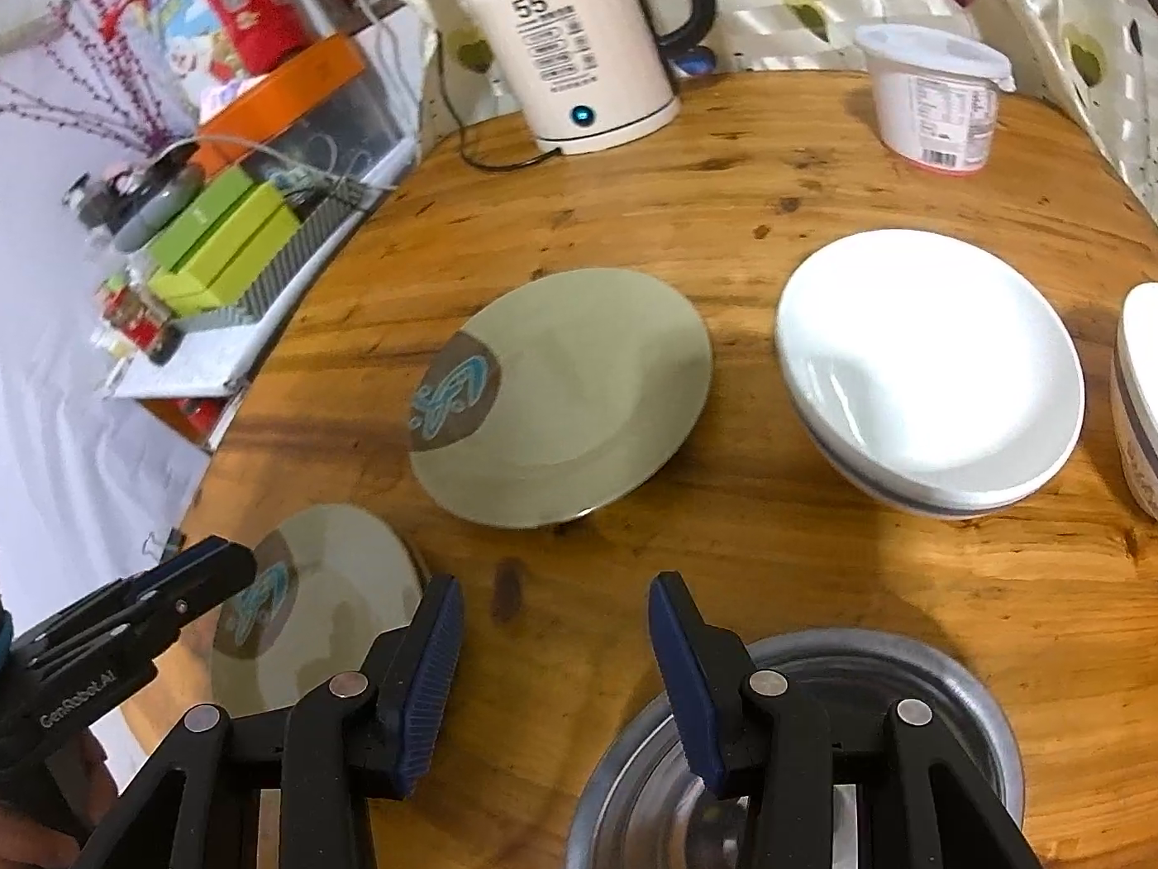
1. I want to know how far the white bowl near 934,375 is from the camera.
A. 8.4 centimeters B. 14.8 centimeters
B
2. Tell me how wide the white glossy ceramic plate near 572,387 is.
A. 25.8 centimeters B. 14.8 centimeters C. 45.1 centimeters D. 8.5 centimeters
B
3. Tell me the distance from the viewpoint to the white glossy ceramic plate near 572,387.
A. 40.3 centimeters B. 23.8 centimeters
B
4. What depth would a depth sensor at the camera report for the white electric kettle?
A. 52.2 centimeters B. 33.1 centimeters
B
